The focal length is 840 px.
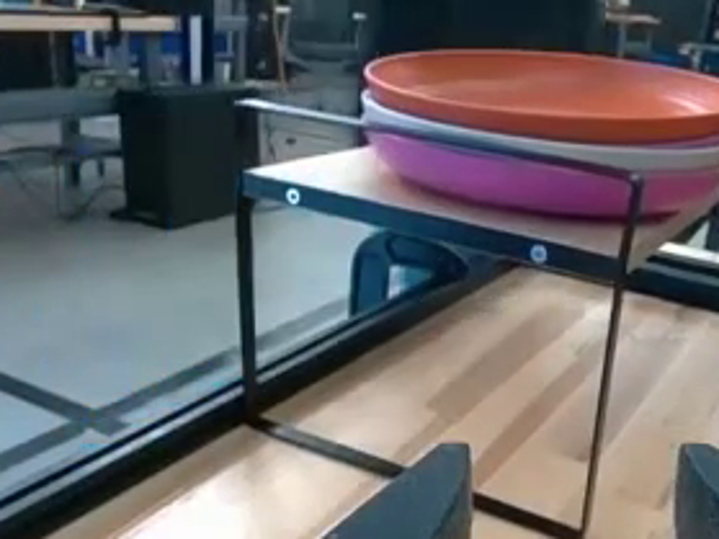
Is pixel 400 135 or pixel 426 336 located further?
pixel 426 336

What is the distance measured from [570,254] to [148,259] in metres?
3.379

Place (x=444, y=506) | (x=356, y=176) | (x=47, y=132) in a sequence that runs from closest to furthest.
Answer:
(x=444, y=506) < (x=356, y=176) < (x=47, y=132)

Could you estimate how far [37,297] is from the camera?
315.4cm

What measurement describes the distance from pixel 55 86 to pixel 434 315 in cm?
361.6

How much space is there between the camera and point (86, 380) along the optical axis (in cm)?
254.2

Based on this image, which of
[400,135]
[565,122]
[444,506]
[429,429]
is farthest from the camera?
[429,429]

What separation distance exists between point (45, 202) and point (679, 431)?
164.01 inches

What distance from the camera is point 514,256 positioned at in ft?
1.178

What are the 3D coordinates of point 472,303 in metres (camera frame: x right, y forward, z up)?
(0.097, 0.699, -0.028)

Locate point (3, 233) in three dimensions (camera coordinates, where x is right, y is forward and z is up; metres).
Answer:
(-1.452, 3.805, 0.139)

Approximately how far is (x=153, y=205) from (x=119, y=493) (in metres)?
3.626

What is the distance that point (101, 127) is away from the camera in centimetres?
449.8

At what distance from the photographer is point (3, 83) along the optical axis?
12.707 ft

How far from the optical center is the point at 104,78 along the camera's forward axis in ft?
13.342

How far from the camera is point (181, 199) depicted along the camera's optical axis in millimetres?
3909

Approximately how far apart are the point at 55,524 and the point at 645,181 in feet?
0.993

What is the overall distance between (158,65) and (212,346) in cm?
178.8

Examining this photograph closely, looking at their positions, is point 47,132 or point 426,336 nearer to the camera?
point 426,336

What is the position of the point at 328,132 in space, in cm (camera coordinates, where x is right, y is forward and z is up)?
(-1.3, 41.8, 6.5)

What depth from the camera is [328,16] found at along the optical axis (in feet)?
15.750

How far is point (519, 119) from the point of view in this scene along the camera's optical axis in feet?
1.149

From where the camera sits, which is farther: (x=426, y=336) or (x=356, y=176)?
(x=426, y=336)
